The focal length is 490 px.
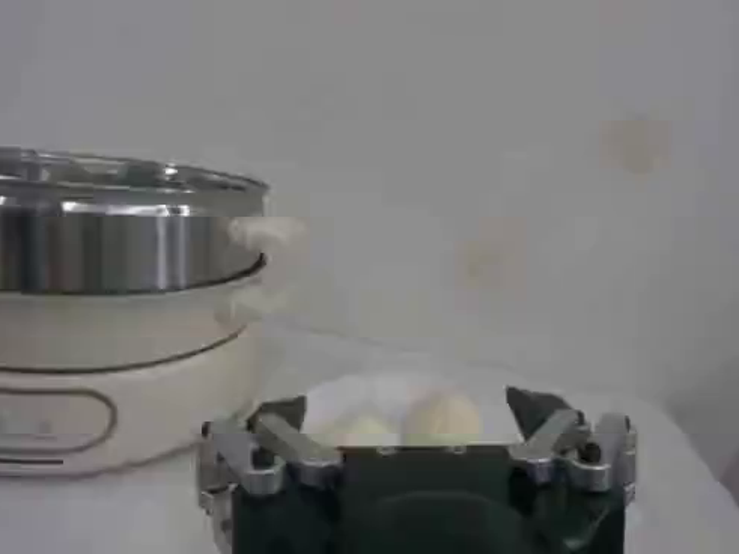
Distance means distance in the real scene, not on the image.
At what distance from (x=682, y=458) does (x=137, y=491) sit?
520 millimetres

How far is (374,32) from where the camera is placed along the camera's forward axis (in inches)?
25.08

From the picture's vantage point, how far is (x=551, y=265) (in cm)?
65.6

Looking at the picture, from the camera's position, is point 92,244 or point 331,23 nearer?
point 92,244

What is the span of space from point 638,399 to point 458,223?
0.337 meters

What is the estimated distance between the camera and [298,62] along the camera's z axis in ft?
2.166

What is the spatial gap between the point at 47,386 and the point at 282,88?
18.69 inches

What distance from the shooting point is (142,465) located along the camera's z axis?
1.376 feet

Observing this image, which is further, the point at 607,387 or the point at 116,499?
the point at 607,387

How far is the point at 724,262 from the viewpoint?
61.9cm

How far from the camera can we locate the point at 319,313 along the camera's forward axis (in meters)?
0.725

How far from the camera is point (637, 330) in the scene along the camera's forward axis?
653 millimetres

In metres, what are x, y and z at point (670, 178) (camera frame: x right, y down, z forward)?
(0.384, -0.126, 0.611)

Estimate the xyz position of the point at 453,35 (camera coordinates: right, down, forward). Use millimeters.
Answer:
(108, -306, 621)

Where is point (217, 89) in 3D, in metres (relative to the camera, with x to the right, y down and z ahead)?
(-0.210, -0.258, 0.686)

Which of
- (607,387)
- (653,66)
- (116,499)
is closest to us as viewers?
(116,499)

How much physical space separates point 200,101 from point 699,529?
2.439ft

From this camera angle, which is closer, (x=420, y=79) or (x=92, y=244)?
(x=92, y=244)

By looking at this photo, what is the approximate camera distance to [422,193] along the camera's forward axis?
26.25 inches

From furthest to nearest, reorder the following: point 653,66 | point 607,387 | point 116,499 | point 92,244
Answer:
point 607,387
point 653,66
point 116,499
point 92,244

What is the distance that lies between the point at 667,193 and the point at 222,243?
55.1cm

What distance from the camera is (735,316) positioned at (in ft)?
2.061

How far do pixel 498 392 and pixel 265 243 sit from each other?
35.4 centimetres
